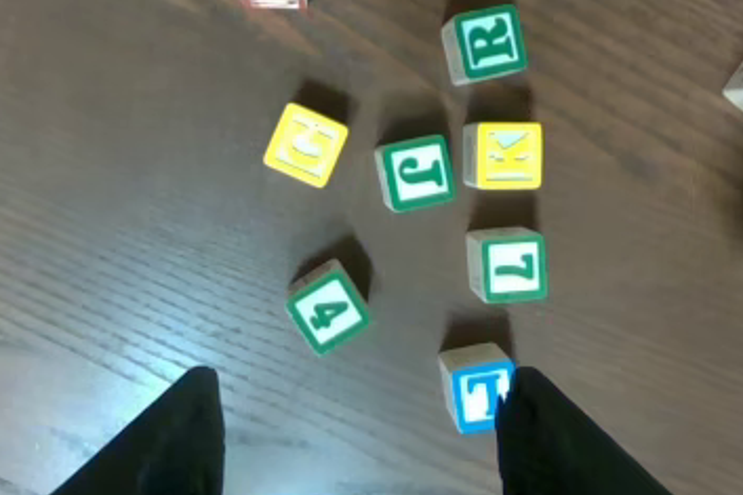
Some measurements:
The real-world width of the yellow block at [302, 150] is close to 3.0 centimeters.
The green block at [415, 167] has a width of 3.3 centimeters.
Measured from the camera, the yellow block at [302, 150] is 30.6 centimeters away.
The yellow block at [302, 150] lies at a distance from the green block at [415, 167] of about 5.2 centimeters.
